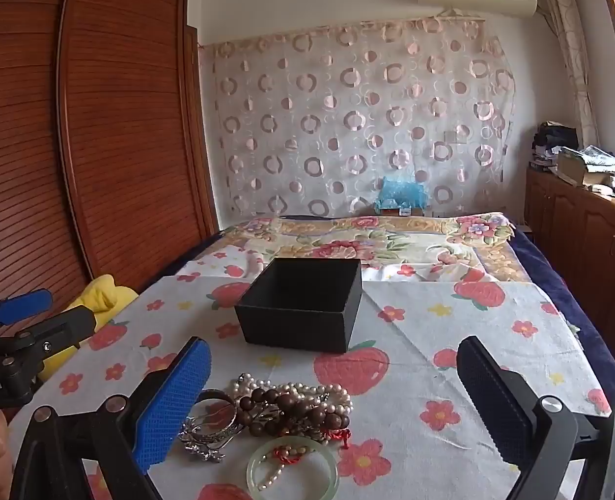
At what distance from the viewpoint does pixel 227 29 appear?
76.65 inches

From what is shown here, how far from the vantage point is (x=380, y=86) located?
186.5 centimetres

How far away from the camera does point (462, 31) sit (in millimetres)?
1512

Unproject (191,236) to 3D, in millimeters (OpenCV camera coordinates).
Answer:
(-575, -70, 1426)

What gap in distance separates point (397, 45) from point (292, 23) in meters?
0.812

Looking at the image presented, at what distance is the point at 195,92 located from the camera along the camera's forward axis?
2.061 m

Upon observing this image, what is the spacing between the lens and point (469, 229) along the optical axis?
50.55 inches

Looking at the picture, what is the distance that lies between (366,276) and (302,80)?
165.5 centimetres

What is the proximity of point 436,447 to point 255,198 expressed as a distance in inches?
92.90

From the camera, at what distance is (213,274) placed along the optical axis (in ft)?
3.515

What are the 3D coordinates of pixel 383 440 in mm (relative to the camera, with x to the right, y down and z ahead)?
(61, 160, 212)

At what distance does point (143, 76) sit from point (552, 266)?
2443mm

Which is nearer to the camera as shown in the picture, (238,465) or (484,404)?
(484,404)

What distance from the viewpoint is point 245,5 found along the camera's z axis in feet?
6.025

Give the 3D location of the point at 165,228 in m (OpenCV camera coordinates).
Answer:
(-0.631, -0.098, 1.234)

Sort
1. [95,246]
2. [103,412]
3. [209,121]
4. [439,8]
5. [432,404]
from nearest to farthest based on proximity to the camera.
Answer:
[103,412] < [432,404] < [95,246] < [439,8] < [209,121]

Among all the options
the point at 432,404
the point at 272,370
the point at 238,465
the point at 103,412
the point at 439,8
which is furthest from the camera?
the point at 439,8

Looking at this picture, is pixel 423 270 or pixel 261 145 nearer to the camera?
pixel 423 270

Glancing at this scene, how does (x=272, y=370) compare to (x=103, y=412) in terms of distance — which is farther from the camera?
(x=272, y=370)

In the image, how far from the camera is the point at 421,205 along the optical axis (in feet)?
6.561

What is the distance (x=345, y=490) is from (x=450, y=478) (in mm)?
82

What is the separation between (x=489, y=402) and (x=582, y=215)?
1762mm

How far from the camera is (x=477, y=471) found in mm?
159
